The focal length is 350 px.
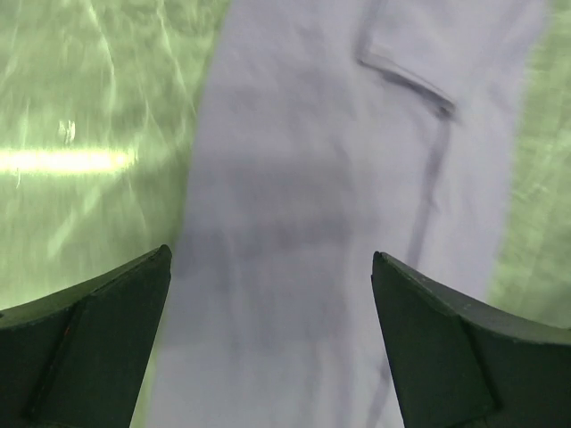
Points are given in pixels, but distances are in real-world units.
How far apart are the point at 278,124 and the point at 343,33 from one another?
0.078m

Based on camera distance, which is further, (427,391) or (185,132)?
(185,132)

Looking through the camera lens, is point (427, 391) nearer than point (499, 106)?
Yes

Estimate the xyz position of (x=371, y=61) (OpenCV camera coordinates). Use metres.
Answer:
(0.061, -0.107, 0.241)

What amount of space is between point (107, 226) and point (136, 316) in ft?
0.312

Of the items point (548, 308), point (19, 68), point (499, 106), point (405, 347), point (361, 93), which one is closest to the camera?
point (405, 347)

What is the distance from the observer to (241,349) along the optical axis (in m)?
0.223

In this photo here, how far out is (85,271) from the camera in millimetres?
190

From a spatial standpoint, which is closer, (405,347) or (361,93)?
(405,347)

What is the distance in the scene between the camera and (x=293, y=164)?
22.5 centimetres

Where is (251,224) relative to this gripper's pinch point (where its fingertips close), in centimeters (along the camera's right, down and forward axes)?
(-1.5, -1.3, 6.8)

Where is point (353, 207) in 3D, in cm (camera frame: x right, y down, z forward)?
(4.8, -0.6, 24.1)

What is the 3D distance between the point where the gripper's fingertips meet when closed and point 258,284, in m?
0.078

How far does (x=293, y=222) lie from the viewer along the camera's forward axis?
0.226 metres

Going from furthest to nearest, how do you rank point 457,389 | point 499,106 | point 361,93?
point 499,106
point 361,93
point 457,389

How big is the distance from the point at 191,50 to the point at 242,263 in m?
0.129

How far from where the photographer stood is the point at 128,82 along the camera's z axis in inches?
7.43

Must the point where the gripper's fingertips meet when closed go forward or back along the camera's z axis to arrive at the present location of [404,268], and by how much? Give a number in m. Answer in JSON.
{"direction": "back", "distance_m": 0.028}

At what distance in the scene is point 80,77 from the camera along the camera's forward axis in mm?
180

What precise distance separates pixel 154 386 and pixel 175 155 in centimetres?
14.0

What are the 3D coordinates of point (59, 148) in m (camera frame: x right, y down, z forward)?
(-0.117, -0.035, 0.180)

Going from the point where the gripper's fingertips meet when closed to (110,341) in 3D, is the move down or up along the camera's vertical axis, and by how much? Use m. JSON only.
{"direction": "down", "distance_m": 0.018}

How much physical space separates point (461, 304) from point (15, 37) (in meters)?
0.223

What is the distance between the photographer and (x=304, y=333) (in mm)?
237

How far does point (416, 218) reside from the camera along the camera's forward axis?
10.41 inches

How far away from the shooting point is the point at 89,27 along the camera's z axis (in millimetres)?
180

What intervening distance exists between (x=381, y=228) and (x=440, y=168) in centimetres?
6.9
